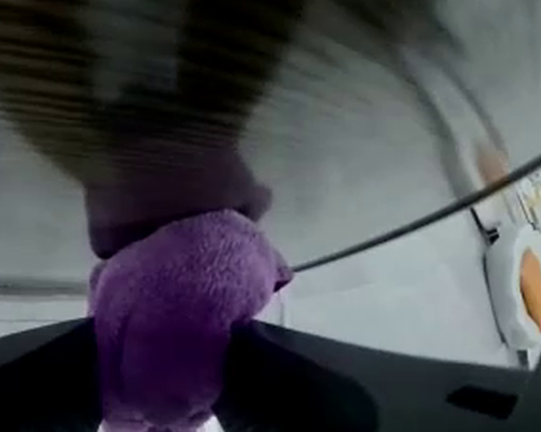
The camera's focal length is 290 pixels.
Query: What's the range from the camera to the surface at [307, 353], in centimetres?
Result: 7.7
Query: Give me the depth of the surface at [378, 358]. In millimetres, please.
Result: 72
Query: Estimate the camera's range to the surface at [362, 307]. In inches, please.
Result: 32.2
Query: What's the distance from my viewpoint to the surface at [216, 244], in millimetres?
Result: 89
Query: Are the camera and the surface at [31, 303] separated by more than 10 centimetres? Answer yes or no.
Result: Yes
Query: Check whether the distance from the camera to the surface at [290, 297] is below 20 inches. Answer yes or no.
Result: No
